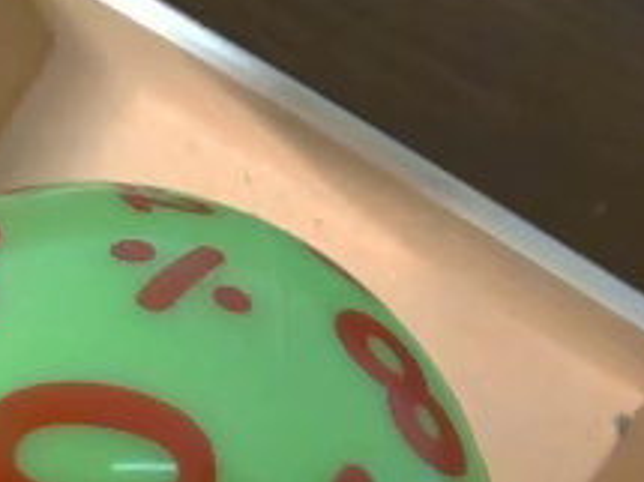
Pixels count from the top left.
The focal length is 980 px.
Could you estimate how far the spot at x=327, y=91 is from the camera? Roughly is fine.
It's 0.26 m away.

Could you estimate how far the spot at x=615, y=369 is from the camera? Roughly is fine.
It's 0.27 m away.

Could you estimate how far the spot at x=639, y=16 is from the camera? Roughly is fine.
It's 0.28 m away.

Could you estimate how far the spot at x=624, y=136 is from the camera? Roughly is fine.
It's 0.28 m away.

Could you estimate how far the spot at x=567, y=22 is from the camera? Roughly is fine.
It's 0.27 m away.

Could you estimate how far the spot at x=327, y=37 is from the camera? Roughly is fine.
It's 0.26 m away.

